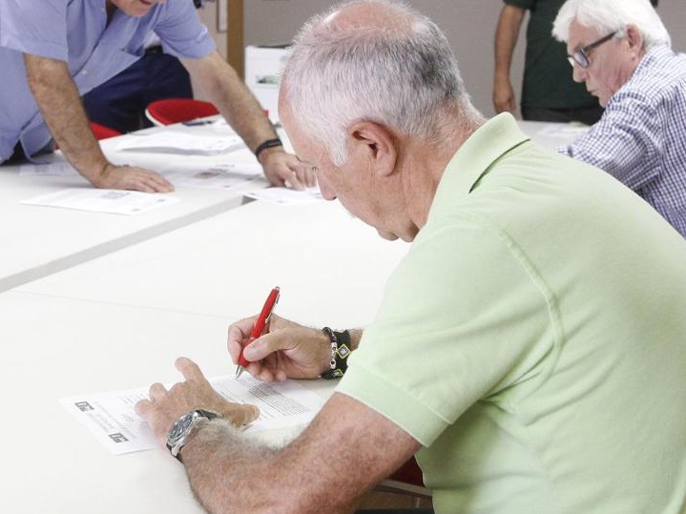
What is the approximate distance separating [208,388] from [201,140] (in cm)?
254

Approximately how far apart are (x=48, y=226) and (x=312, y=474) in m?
1.58

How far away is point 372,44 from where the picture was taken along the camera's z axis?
1.37 m

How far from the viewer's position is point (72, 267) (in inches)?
92.9

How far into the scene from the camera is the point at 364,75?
136 centimetres

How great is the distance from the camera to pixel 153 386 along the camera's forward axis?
1588mm

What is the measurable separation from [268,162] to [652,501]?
7.30 ft

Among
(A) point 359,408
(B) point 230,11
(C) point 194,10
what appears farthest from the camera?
(B) point 230,11

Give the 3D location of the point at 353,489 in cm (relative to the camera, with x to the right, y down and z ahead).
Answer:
(1, 24, 121)

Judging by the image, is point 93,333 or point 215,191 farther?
point 215,191

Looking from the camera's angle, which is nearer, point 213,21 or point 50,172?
point 50,172

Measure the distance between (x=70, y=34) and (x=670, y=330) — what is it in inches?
94.6

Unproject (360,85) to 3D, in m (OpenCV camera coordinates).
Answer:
(0.02, -0.20, 1.36)

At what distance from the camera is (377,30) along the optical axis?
4.53 ft

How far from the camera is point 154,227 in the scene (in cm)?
268

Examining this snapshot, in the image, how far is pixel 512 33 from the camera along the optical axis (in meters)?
5.68

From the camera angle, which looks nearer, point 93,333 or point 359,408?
point 359,408

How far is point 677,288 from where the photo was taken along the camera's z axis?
1264mm

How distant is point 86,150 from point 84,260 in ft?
2.39

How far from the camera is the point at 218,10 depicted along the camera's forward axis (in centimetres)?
848

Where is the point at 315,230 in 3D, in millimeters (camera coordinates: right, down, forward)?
(-67, -64, 2776)

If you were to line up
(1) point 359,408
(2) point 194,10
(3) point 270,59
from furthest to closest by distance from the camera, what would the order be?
(3) point 270,59 → (2) point 194,10 → (1) point 359,408

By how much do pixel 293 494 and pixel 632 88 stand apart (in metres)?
1.91
